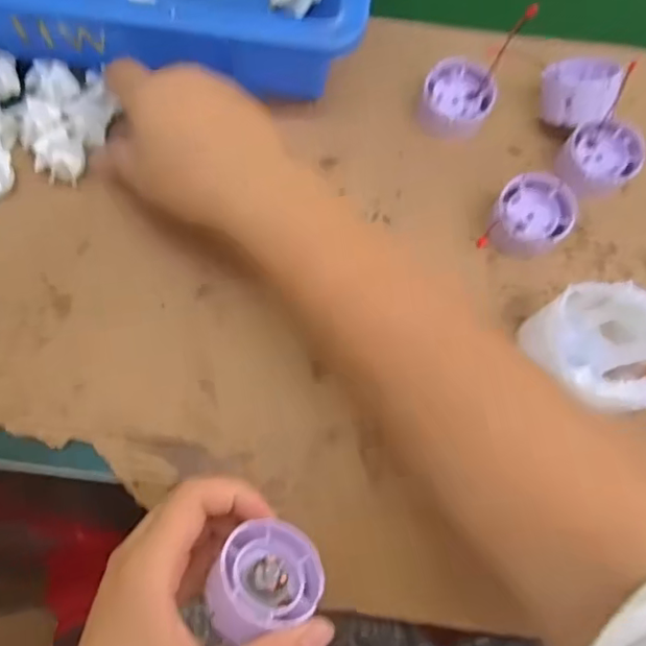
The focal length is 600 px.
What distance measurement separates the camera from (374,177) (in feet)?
1.326

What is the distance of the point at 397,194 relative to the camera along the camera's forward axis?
1.325 feet

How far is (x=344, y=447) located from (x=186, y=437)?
0.094 m

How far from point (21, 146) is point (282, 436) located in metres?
0.255

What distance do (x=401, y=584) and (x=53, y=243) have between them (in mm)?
294

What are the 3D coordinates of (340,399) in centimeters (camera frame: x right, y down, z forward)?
(0.8, 4.6, 36.1)

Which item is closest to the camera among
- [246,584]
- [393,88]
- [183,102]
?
[246,584]

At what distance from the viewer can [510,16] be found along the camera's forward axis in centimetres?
114.5

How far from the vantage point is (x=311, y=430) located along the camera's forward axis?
359 mm

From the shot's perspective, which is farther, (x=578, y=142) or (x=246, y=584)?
(x=578, y=142)

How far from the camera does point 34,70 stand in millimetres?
382

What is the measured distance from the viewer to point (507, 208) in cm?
39.4

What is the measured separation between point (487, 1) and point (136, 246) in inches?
39.99

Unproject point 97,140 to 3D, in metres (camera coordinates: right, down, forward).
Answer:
(-0.149, -0.119, 0.384)

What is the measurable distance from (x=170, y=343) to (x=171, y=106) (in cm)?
13.7

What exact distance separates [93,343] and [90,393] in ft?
0.101

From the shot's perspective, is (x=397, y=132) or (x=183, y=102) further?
(x=397, y=132)

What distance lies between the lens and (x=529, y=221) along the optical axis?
391 mm

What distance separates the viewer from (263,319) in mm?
371

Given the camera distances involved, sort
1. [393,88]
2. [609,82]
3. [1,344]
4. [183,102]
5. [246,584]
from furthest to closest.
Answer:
[393,88] → [609,82] → [1,344] → [183,102] → [246,584]

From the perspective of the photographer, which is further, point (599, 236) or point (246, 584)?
point (599, 236)

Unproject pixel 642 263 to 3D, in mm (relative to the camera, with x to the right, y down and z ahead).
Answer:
(203, -38, 406)

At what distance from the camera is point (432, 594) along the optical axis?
0.339 metres
